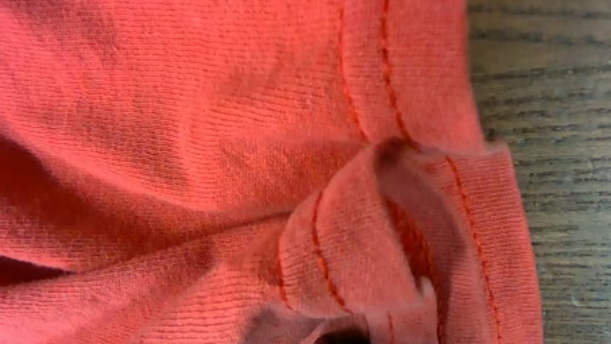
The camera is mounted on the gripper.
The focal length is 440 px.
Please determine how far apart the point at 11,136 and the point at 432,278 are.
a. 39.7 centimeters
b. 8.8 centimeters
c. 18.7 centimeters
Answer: b
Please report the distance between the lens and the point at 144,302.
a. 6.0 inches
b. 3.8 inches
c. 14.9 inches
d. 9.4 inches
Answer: b
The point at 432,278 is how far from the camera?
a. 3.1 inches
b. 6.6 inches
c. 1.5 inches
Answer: a
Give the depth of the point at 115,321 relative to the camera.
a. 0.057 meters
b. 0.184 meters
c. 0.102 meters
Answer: c
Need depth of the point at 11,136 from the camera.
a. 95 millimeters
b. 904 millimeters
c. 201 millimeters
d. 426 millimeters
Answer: a
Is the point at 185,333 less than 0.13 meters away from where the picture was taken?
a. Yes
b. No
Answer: a
